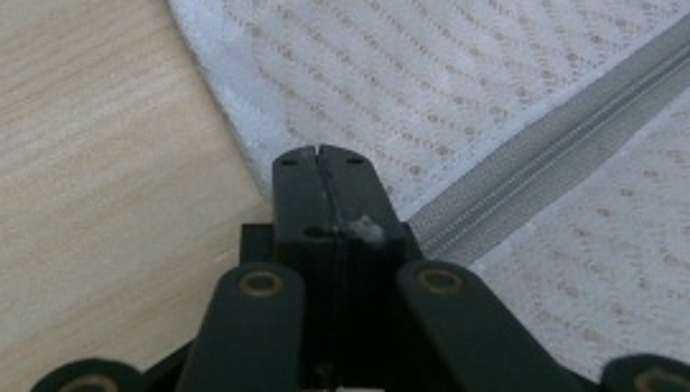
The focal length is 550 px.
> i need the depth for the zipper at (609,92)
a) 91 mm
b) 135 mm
b
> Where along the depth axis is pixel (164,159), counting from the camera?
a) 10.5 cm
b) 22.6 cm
a
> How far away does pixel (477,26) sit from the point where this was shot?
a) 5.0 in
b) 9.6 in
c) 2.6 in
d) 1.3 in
a
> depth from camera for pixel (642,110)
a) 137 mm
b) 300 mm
a
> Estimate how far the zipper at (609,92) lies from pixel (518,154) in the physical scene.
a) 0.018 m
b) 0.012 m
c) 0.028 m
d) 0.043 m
c
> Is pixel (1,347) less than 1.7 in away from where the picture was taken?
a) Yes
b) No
b
